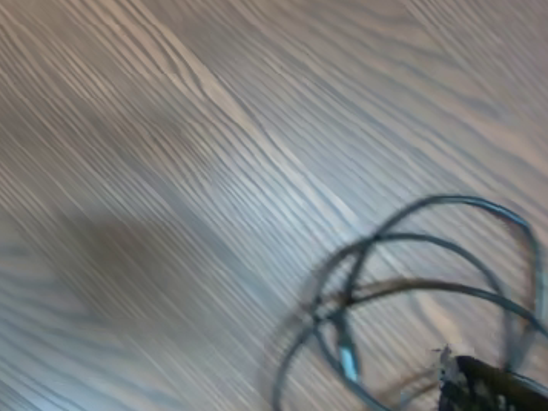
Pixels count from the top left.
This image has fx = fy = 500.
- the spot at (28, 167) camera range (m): 0.30
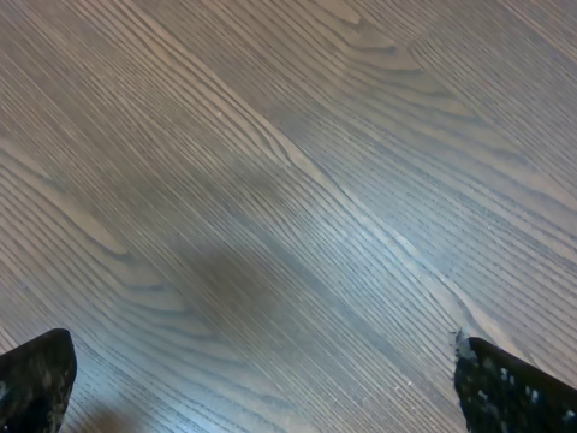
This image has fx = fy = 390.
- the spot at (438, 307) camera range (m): 0.33
